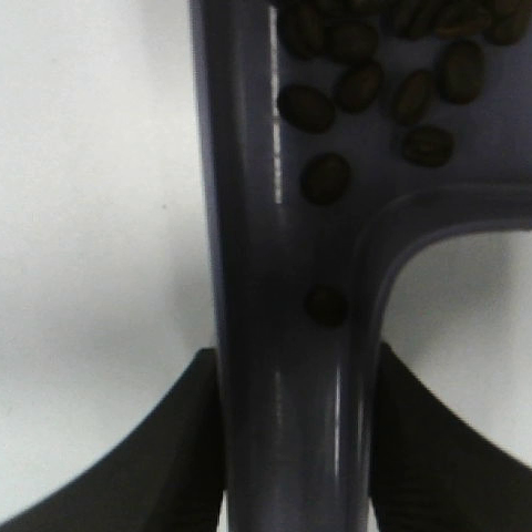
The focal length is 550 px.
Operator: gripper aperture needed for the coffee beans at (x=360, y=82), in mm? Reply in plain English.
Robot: For the coffee beans at (x=360, y=82), the width is 12 mm.
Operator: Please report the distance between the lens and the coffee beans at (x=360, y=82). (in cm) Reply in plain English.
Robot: From where the picture was taken, the coffee beans at (x=360, y=82) is about 11.6 cm away.
